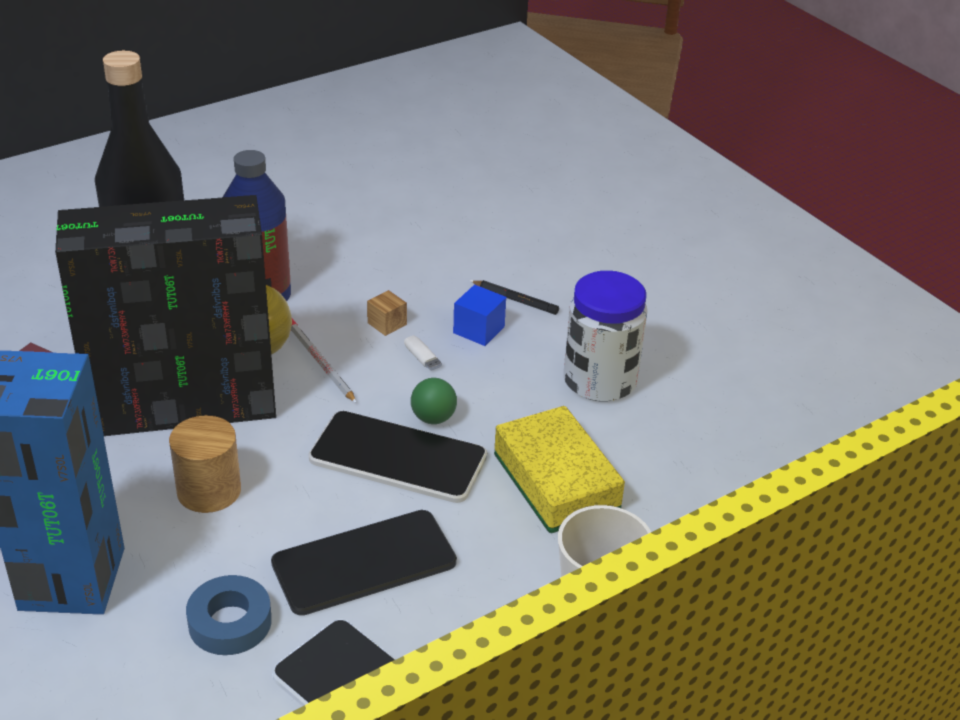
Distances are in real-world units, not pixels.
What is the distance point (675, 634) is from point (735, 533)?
58mm

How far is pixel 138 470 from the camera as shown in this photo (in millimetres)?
1197

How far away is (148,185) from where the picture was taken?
1194mm

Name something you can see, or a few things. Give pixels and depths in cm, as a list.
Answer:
- phone (362, 562): 111.2 cm

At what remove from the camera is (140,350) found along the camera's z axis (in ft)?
3.861

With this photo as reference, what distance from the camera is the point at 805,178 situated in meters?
3.436

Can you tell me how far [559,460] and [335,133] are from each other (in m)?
0.655

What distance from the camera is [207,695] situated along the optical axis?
1.015 metres

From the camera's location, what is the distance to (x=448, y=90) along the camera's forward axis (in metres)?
1.757

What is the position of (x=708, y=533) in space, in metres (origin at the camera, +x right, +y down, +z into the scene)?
(0.100, 0.076, 0.600)

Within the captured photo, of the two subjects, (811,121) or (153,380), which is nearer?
(153,380)

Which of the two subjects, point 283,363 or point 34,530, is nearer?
point 34,530

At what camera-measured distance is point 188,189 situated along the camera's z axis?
155.3cm

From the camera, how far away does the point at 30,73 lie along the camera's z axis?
1.550 m

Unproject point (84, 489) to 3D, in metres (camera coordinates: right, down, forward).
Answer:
(-0.290, 0.095, 1.000)

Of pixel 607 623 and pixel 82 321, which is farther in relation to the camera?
pixel 82 321

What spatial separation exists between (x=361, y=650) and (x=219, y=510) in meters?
0.201

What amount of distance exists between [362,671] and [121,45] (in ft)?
2.923
